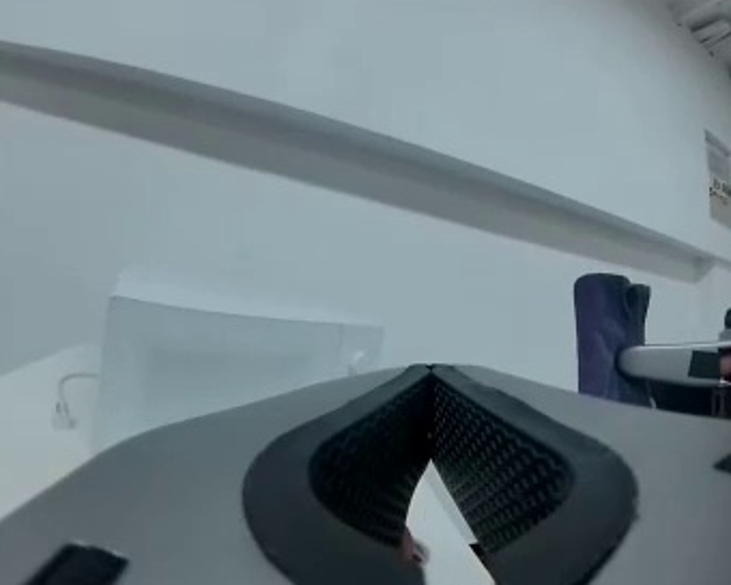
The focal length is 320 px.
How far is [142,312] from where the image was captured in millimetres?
409

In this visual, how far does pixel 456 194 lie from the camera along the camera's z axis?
1.018m

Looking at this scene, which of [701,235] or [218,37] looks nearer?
[218,37]

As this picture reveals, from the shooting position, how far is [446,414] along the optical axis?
0.337ft

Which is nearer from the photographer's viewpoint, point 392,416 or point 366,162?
point 392,416

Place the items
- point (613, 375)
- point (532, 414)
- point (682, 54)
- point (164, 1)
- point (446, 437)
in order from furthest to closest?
point (682, 54)
point (164, 1)
point (613, 375)
point (446, 437)
point (532, 414)

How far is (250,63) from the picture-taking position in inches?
28.44

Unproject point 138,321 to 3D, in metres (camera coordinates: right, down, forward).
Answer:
(-0.297, 0.050, 0.408)

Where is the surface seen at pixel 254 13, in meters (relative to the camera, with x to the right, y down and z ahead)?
(-0.355, -0.755, 0.699)

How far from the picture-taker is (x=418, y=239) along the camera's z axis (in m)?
1.009

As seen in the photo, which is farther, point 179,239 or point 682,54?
point 682,54

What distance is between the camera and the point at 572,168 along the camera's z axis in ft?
3.004

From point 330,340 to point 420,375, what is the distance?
48.5cm

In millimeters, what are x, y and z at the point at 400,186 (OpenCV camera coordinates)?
(108, -335, 984)

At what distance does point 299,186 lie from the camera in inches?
36.77

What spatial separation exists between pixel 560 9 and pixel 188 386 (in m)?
1.681

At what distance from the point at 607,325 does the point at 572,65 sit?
4.136 ft

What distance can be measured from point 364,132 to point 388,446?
0.874 meters

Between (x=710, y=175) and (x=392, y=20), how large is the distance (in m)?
1.905

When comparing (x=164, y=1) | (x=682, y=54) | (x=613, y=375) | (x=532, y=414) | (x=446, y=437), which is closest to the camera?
(x=532, y=414)

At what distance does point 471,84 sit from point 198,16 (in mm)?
853

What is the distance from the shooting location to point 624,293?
20.8cm

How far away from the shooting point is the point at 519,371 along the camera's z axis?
44.12 inches
